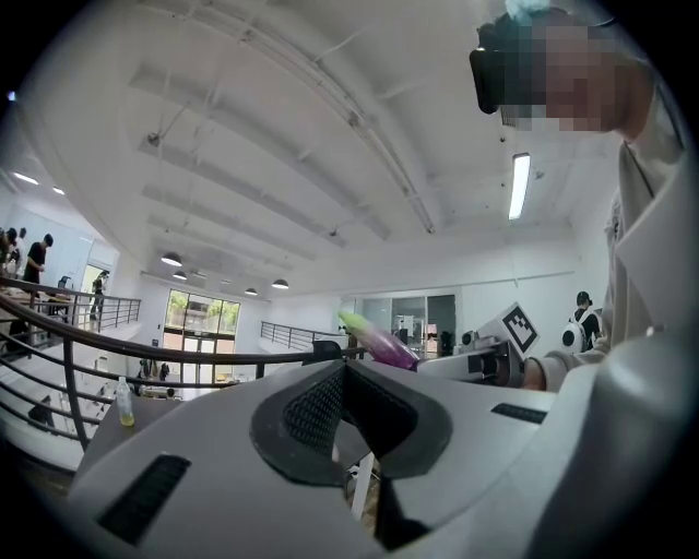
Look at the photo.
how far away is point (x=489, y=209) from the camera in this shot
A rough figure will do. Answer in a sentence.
It's roughly 261 centimeters from the lens.
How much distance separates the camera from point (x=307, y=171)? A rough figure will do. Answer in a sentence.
That's 260 centimeters.
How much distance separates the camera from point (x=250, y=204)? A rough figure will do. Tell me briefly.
Roughly 370 centimeters.
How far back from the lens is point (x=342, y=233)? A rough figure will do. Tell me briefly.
About 477 centimeters.
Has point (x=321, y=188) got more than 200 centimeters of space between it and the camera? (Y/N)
Y.
